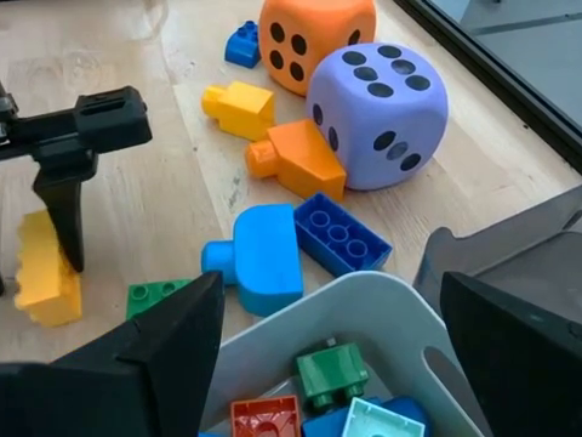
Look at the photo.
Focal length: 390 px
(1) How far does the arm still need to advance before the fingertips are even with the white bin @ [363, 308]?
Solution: 6.3 cm
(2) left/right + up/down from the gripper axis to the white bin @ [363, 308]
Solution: 2.0 cm right and 4.8 cm down
